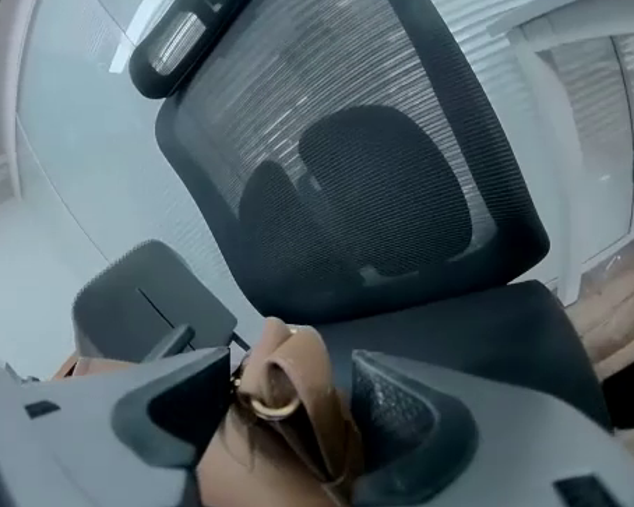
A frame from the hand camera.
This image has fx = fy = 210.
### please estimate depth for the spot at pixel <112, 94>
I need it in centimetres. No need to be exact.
around 38 cm

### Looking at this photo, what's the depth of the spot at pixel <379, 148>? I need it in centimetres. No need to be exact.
around 22 cm

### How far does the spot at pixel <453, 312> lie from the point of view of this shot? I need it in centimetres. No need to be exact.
around 29 cm

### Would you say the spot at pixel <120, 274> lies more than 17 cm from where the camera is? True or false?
true

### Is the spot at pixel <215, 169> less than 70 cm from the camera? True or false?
true

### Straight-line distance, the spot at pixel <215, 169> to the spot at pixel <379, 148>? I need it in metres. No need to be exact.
around 0.27 m

